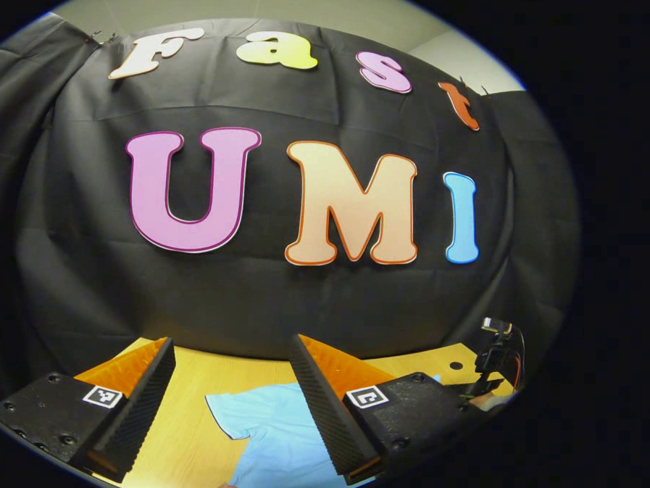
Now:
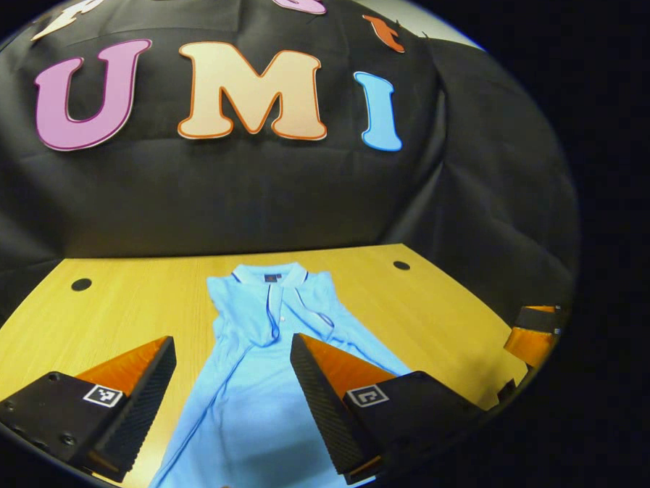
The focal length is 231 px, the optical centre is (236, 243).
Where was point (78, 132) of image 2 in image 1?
[180, 233]
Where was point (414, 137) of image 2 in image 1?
[489, 238]
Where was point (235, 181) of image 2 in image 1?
[330, 303]
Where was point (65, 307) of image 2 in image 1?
hidden
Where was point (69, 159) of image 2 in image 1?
[167, 256]
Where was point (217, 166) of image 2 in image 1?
[316, 288]
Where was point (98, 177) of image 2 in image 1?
[195, 281]
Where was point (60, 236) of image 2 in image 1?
[140, 317]
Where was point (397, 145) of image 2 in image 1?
[474, 254]
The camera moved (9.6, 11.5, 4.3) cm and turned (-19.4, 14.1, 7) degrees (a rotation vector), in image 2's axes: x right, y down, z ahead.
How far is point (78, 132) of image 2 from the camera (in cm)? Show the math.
Match in image 1: (180, 233)
Lens distortion: too large to triangulate
Depth ≈ 37.2 cm
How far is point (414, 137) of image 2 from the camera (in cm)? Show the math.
Match in image 1: (489, 238)
Lens distortion: too large to triangulate
Depth ≈ 47.5 cm
